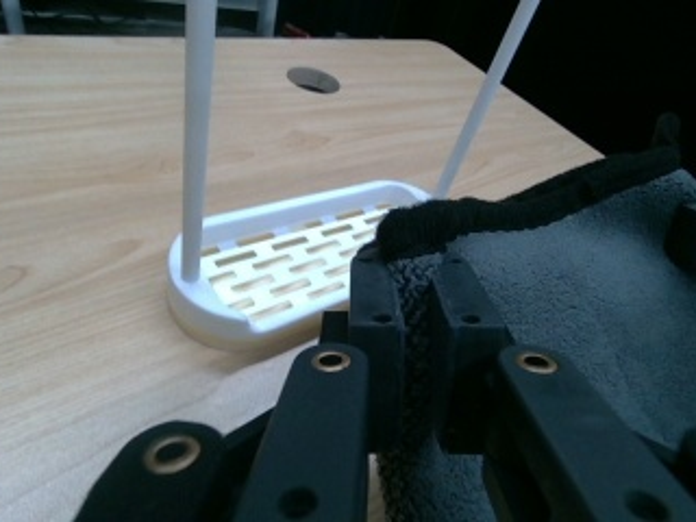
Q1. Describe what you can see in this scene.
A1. A black gripper is holding a grey cloth with a black edge above a light wood-grain table. Behind it is a white rack with a slotted base and two upright poles. The table has a round hole near its far side, and the background is dark.

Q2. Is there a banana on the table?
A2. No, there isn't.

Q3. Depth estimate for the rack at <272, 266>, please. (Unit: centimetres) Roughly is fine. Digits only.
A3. 24

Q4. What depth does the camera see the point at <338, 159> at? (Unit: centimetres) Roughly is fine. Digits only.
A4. 35

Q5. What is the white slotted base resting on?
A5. The white slotted base is resting on the wood-grain table.

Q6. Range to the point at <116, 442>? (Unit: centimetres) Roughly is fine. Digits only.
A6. 18

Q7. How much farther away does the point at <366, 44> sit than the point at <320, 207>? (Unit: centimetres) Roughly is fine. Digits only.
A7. 26

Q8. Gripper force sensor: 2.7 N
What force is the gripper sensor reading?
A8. The gripper force sensor reads 2.7 N.

